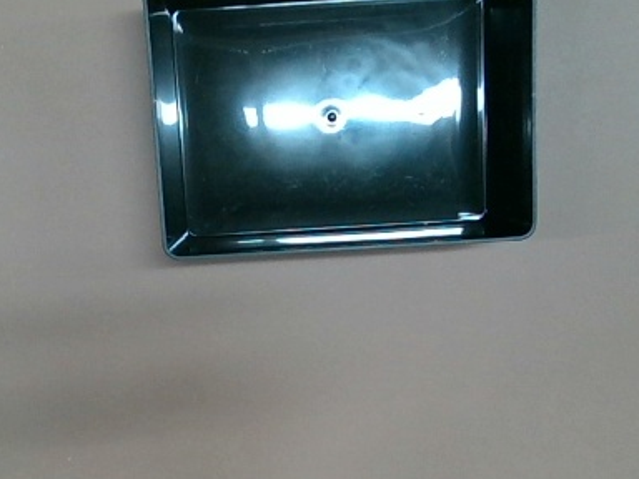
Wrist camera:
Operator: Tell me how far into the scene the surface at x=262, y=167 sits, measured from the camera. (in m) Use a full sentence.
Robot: From where the picture was taken, the surface at x=262, y=167 is about 0.650 m away.
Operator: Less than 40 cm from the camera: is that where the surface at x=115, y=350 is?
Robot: No.
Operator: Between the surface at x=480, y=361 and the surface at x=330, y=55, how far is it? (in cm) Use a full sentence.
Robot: The surface at x=330, y=55 and the surface at x=480, y=361 sit about 34.8 cm from each other.
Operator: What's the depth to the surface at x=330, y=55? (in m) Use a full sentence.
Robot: The distance from the camera to the surface at x=330, y=55 is 0.648 m.
